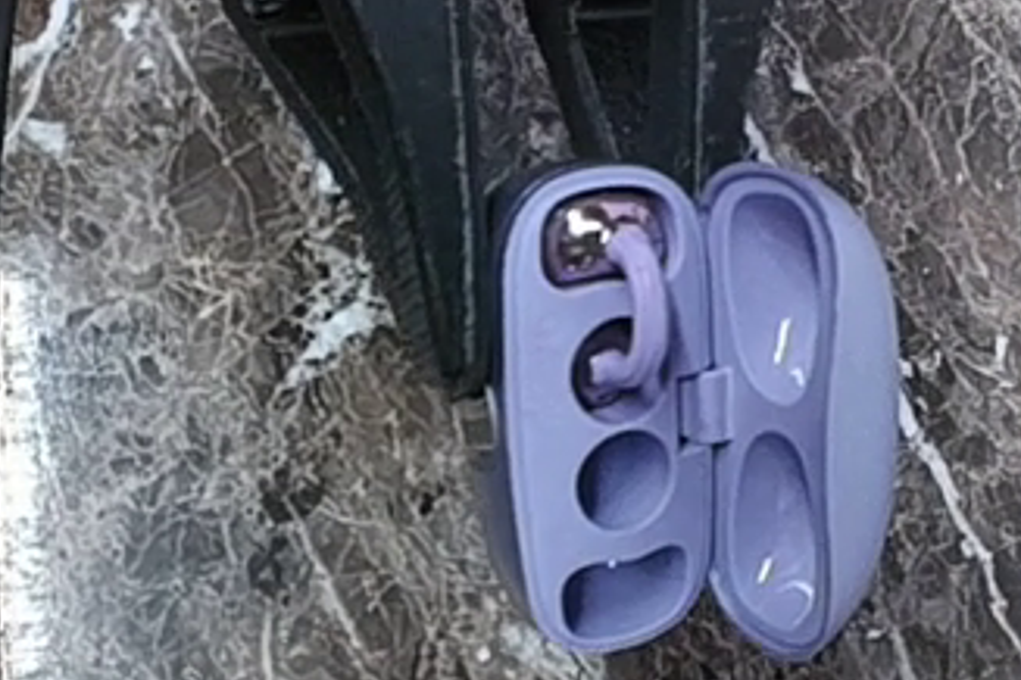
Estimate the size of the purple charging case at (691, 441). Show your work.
Real span: about 5.4 cm
Edges: (686, 613), (699, 201)
Span in the image = sqrt((699 - 686)^2 + (613 - 201)^2) = 412 px
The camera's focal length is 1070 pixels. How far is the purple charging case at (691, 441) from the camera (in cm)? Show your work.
Depth = focal length * real span / span in the image = 1070 * 5.4 / 412 = 14.0 cm
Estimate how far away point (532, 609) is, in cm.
13.3
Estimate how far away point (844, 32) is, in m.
0.30
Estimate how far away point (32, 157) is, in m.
0.25
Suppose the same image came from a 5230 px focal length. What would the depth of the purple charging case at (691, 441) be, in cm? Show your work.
Depth = focal length * real span / span in the image = 5230 * 5.4 / 412 = 68.5 cm
